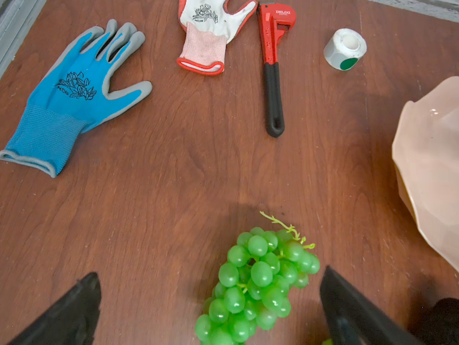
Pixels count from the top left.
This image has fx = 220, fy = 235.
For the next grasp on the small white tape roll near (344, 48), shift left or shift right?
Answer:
right
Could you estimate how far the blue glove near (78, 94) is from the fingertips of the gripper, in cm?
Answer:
~28.4 centimeters
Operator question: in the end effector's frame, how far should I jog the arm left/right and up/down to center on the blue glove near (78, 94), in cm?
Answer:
left by 16.7 centimeters / up by 2.3 centimeters
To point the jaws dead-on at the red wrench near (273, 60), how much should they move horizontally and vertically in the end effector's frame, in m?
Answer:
right by 0.096 meters / up by 0.054 meters
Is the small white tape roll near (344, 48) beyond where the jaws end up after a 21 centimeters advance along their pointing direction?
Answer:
yep
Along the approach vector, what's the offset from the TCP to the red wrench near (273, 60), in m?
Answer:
~0.296 meters
